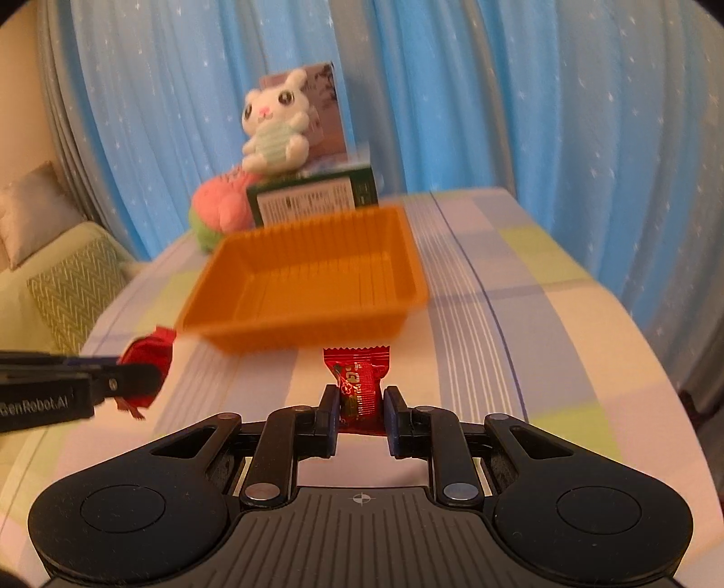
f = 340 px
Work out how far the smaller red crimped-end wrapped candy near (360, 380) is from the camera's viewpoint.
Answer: I'd say 14 cm.
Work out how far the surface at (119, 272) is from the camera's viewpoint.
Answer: I'd say 110 cm.
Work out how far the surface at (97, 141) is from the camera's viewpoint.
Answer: I'd say 94 cm.
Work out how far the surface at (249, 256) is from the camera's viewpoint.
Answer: I'd say 48 cm.
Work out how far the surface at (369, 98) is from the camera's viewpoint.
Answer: I'd say 61 cm.
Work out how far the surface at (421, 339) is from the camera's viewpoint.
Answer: I'd say 35 cm.
